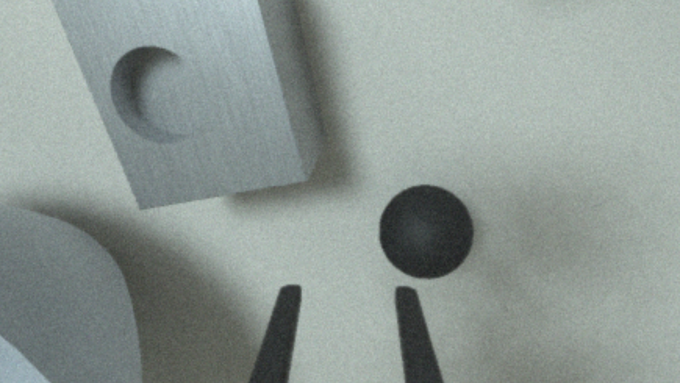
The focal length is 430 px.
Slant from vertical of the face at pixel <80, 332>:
20°
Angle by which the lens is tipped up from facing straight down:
23°
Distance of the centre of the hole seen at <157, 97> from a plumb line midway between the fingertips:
0.075 m
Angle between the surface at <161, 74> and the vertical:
90°
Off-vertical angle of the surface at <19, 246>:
25°
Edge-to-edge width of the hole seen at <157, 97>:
0.030 m
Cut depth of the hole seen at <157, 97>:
0.012 m
